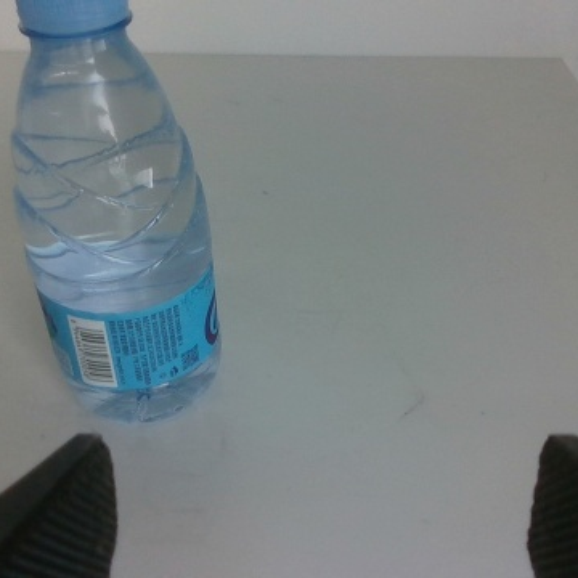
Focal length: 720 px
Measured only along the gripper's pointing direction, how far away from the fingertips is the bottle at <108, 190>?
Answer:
120 millimetres
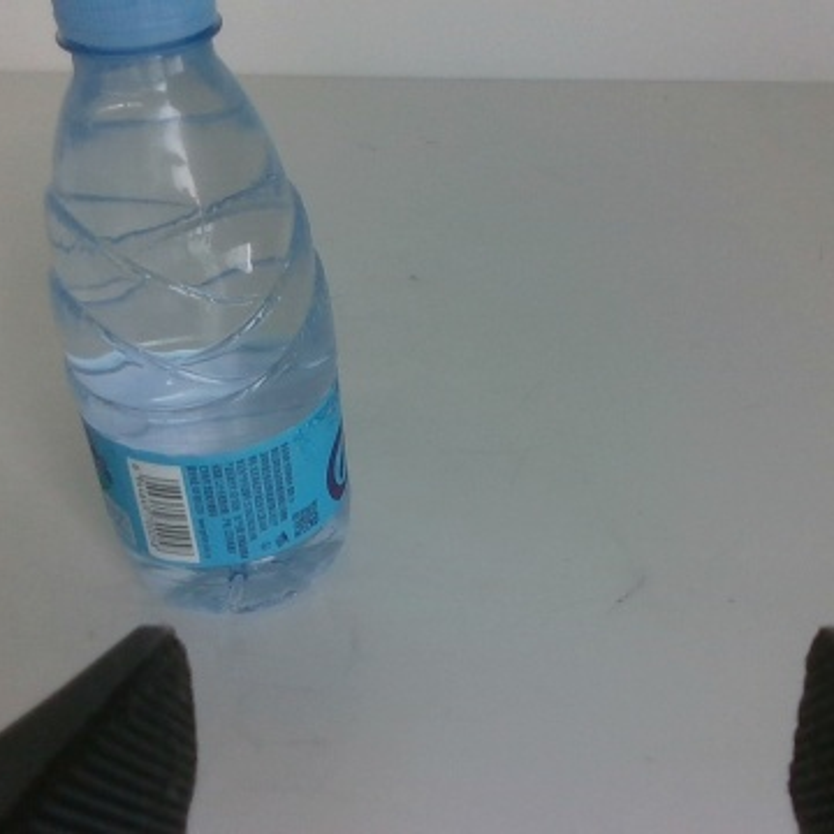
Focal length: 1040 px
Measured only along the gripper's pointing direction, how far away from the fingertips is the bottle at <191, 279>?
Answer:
119 millimetres
